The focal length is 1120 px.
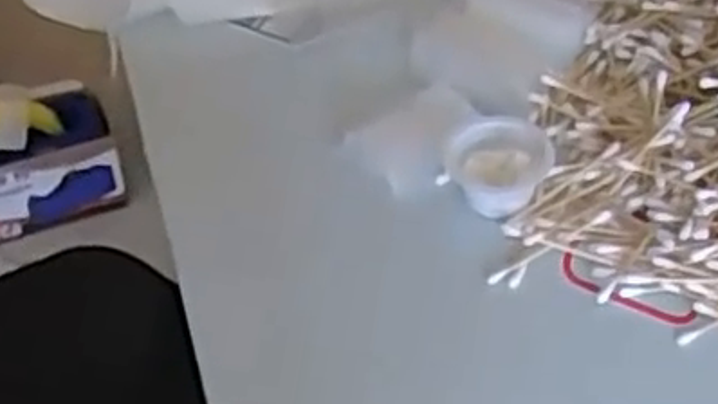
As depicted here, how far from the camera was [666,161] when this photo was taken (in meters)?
0.546

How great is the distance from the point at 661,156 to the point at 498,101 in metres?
0.093

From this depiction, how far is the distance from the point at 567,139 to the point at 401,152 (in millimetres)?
89

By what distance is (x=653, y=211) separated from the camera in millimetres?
545

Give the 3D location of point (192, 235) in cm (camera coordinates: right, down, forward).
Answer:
(-8.1, 1.6, 56.5)

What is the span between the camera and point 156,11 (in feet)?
2.143

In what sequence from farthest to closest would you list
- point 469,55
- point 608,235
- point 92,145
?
point 92,145, point 469,55, point 608,235

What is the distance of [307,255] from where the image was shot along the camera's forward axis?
0.555 meters

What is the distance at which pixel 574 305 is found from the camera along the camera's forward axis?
51.9 centimetres

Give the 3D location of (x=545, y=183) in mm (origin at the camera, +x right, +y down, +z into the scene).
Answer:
(94, -10, 559)

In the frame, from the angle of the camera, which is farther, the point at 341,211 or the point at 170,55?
the point at 170,55

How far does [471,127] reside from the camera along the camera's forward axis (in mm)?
568

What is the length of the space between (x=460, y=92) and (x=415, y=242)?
9.6 cm

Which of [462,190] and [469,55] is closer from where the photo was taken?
[462,190]

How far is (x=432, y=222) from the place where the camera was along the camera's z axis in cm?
55.6

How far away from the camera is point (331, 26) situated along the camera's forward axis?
2.113ft

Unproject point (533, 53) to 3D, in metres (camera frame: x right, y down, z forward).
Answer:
(0.096, -0.082, 0.606)

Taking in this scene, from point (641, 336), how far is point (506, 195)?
0.314ft

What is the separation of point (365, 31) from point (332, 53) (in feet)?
0.077

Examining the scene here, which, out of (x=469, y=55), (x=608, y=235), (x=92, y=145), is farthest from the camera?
(x=92, y=145)

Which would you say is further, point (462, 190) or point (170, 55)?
point (170, 55)

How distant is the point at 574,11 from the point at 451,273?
0.643ft

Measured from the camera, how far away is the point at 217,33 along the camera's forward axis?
654mm
